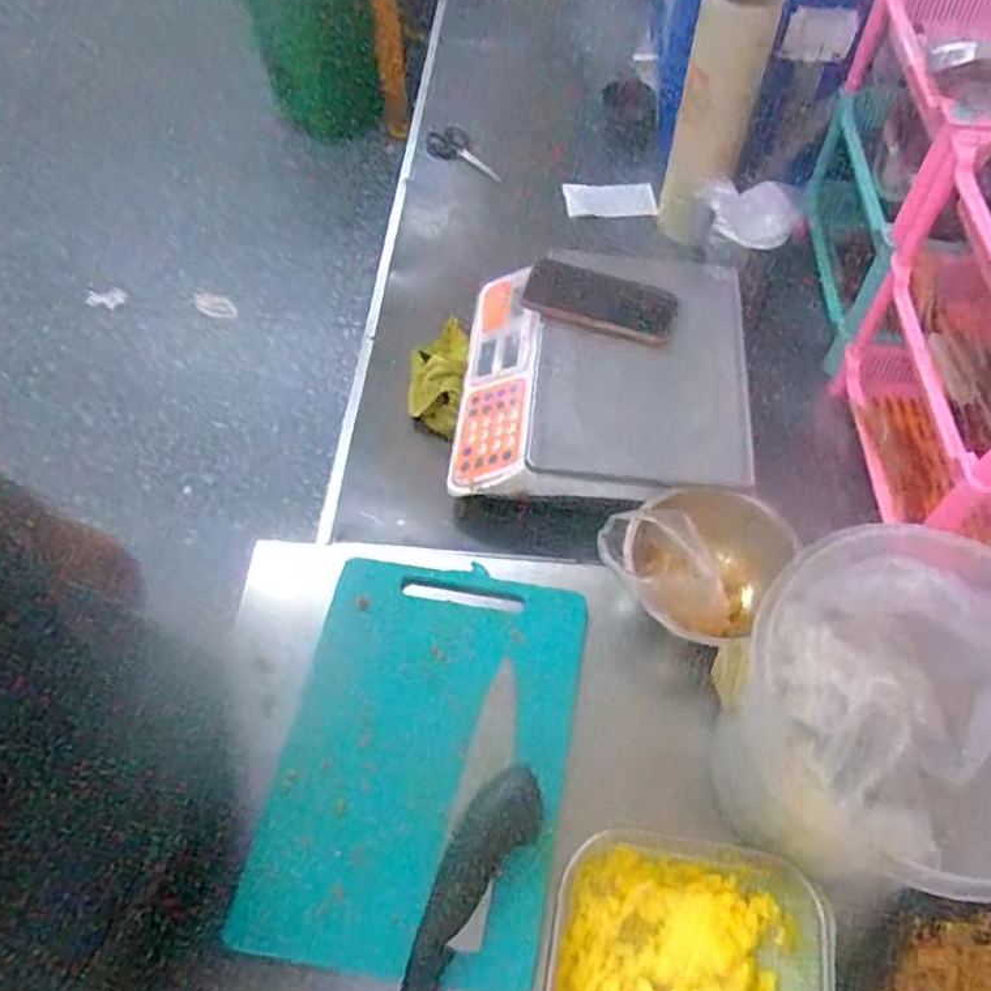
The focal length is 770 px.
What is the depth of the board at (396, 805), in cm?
70.3
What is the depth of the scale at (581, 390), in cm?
87.1
